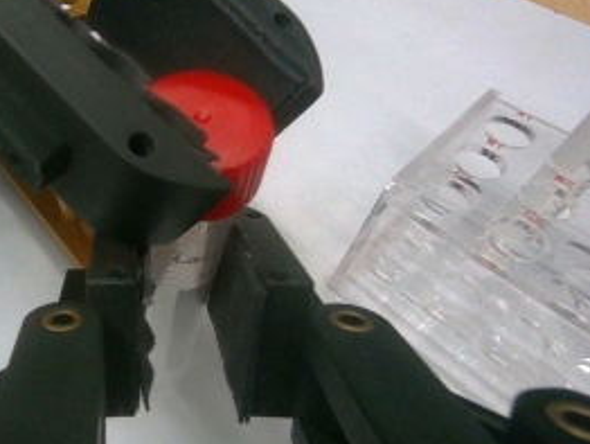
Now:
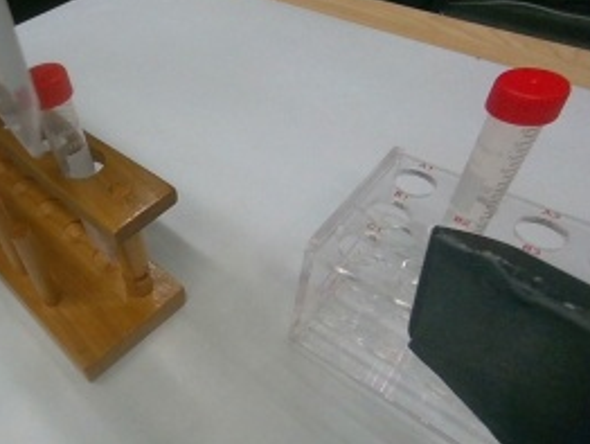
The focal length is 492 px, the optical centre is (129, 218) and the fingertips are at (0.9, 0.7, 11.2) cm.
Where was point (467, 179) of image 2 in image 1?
[579, 137]
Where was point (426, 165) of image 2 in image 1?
[524, 115]
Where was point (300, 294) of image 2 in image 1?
[362, 237]
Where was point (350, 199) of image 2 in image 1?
[440, 140]
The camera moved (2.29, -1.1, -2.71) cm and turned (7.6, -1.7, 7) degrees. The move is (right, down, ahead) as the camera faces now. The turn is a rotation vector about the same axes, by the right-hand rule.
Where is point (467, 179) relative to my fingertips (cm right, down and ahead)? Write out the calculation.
Same point in image 1: (579, 137)
Lens distortion: small
Without the rotation = (579, 137) rotated by (-7.6, 1.7, -7) degrees = (587, 146)
Parallax in x = 587 - 467 = 120 px
Pixels from centre = 587 - 129 = 458 px
Depth = (focal length × move right - pixels from centre × move ahead) / parallax = (492 × 2.29 - 458 × (-2.71)) / 120 = (1126.68 - (-1241.18)) / 120 = 2367.86 / 120 = 19.7 cm
Right of the camera ≈ 13.7 cm
Down from the camera ≈ -1.6 cm
Offset = (right, down, depth) - fingertips = (13.7, -1.6, 19.7) - (0.9, 0.7, 11.2) = (12.8, -2.3, 8.5) cm
Between the fingers? no
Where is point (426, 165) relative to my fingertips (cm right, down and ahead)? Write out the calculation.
Same point in image 1: (524, 115)
Lens distortion: small
Without the rotation = (524, 115) rotated by (-7.6, 1.7, -7) degrees = (526, 132)
Parallax in x = 526 - 426 = 100 px
Pixels from centre = 526 - 129 = 397 px
Depth = (focal length × move right - pixels from centre × move ahead) / parallax = (492 × 2.29 - 397 × (-2.71)) / 100 = (1126.68 - (-1075.87)) / 100 = 2202.55 / 100 = 22.0 cm
Right of the camera ≈ 13.4 cm
Down from the camera ≈ -2.4 cm
Offset = (right, down, depth) - fingertips = (13.4, -2.4, 22.0) - (0.9, 0.7, 11.2) = (12.5, -3.1, 10.8) cm
Between the fingers? no
